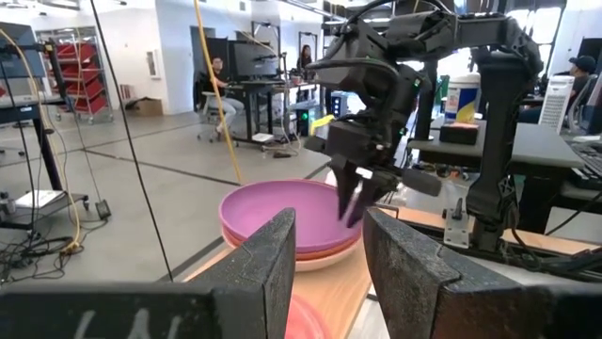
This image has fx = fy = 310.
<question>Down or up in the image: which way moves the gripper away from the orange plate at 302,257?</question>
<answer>up</answer>
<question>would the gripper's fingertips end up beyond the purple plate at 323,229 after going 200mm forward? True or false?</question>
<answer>False</answer>
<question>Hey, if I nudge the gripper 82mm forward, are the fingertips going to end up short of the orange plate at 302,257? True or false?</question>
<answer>True</answer>
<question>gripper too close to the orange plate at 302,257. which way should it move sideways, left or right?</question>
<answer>right</answer>
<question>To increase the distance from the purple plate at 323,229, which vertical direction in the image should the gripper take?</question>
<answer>up</answer>
